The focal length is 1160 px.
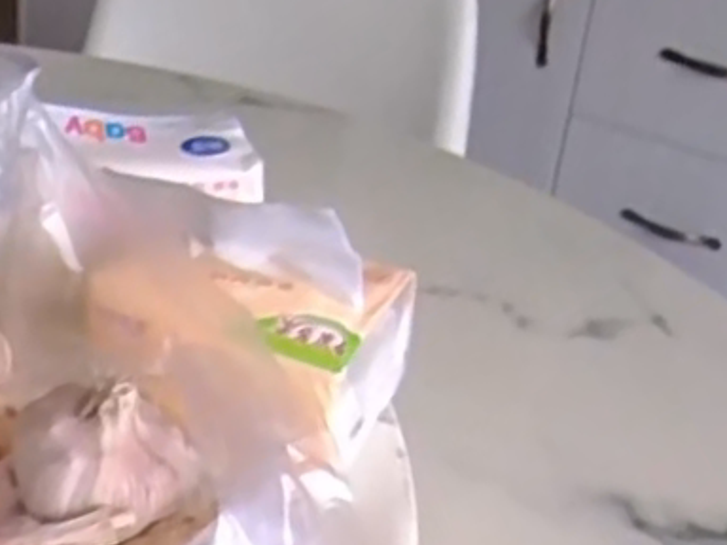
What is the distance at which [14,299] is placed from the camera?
0.484 metres

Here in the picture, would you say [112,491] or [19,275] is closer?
[112,491]

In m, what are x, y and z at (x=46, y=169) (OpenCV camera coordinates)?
(-0.124, -0.040, 0.445)

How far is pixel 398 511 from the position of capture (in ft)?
1.613

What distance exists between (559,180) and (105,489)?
1421 millimetres

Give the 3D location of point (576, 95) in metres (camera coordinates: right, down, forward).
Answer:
(0.306, -0.256, 1.683)

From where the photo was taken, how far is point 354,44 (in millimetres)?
1277

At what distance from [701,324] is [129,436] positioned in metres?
0.459

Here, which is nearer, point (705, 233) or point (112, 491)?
point (112, 491)

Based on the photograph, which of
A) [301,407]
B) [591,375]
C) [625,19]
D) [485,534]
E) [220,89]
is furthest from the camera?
[625,19]

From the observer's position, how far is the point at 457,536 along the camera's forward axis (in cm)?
53.7

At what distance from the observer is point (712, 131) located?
1.626 metres

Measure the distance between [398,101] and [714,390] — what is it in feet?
2.060

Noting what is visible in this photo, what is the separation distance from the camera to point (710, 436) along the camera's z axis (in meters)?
0.695

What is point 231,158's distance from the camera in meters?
0.589

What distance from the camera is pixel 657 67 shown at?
5.339 feet

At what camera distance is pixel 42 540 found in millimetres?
377

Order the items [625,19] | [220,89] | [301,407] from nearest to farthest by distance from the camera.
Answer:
1. [301,407]
2. [220,89]
3. [625,19]

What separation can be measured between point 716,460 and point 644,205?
1041 mm

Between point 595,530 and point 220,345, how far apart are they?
8.55 inches

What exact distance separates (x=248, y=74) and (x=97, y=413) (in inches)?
38.88

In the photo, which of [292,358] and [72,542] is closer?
[72,542]

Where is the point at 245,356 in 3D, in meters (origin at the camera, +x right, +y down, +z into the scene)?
(-0.045, 0.032, 0.439)
